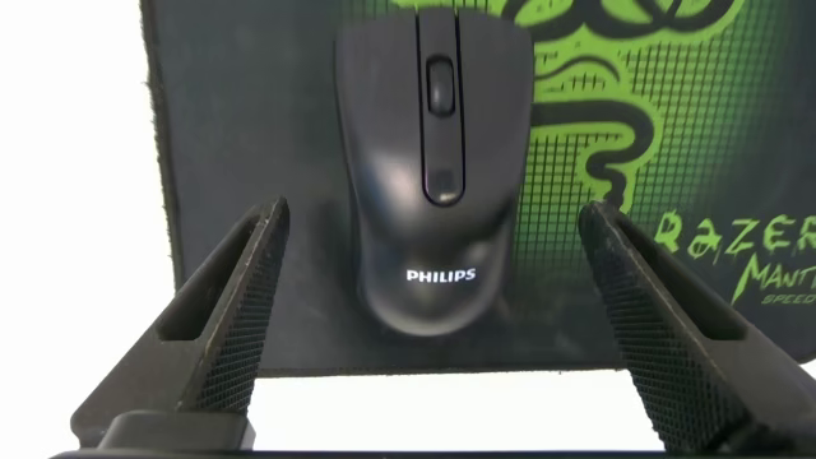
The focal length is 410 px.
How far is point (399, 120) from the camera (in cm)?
11.0
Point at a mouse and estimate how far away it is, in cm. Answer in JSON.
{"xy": [435, 63], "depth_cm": 10.8}
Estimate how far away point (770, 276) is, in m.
0.168
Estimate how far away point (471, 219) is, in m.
0.114
